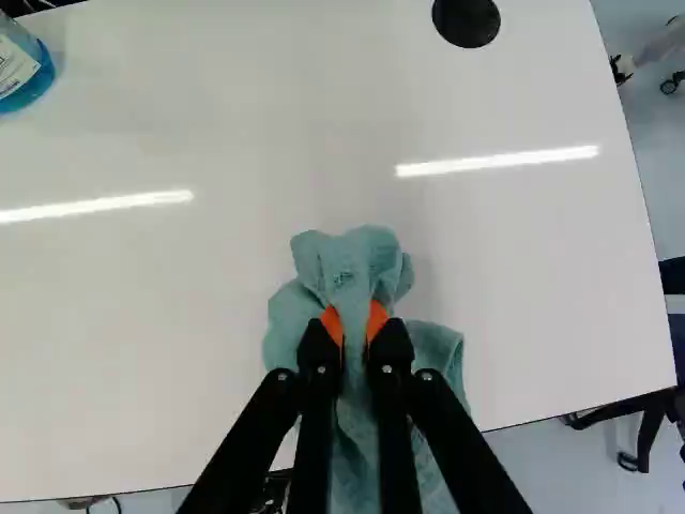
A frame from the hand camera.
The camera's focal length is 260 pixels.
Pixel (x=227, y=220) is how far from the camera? 29.0 centimetres.
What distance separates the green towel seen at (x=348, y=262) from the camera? 14.9 centimetres.
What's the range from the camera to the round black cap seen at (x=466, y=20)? 31.9 centimetres.
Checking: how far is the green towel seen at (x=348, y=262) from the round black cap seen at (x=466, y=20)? 38.5 centimetres.
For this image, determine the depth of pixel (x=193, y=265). 28.4 centimetres.
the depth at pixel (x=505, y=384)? 29.6 centimetres.
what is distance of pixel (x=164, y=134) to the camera 29.2 centimetres.
